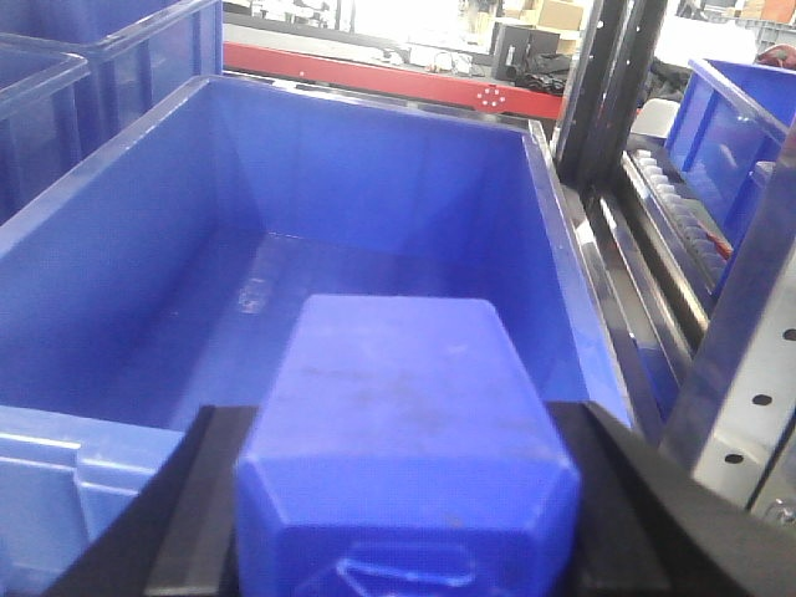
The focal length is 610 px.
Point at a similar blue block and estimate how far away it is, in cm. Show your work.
Pixel: (407, 469)
Edges: (245, 446), (561, 446)
Size in the image = 561 − 245 = 316 px
True size ≈ 3.7 cm
Distance from the camera = focal length × true size ÷ size in the image = 610 × 3.7 ÷ 316 = 7.1 cm
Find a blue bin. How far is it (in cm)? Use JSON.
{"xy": [142, 46], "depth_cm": 75.7}
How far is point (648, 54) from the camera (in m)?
0.928
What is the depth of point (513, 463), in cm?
7.1
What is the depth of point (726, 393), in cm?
40.6
